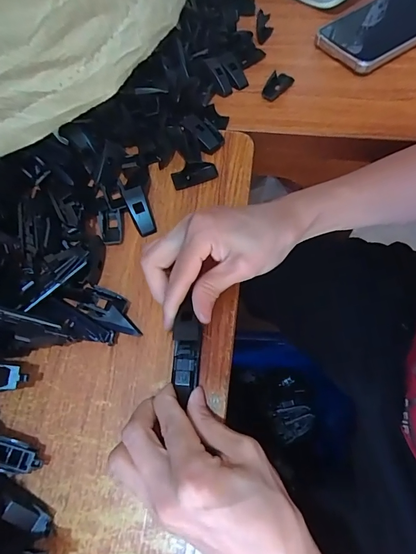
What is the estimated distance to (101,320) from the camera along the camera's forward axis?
0.894 ft

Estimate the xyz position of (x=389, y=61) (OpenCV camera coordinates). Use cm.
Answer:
(19.9, -23.6, 40.4)

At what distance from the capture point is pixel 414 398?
0.984 feet

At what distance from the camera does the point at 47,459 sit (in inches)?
9.78

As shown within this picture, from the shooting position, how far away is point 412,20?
0.67 m

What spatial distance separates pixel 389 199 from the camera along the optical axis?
0.29 metres

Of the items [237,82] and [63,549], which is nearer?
[63,549]

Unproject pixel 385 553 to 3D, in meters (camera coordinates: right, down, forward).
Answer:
(0.158, 0.246, 0.328)

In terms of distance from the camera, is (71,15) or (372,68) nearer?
(71,15)

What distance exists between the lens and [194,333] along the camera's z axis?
264 mm

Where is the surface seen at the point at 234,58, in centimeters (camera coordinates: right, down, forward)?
(2.9, -24.3, 40.8)

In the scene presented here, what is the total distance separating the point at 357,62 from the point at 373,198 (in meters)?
0.20

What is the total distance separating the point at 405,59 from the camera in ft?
1.34

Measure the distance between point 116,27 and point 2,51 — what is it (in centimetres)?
9.1

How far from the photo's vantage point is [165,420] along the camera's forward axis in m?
0.22

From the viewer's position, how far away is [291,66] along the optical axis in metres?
0.41

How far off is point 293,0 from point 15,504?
0.58m

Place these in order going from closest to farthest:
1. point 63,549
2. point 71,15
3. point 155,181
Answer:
point 63,549
point 71,15
point 155,181

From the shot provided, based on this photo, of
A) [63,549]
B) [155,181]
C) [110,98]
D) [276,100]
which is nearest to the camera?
[63,549]

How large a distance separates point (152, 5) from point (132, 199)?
0.542ft

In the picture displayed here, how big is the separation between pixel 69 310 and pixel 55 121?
0.16 m

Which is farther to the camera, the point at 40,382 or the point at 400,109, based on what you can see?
the point at 400,109

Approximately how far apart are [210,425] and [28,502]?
12.4 cm
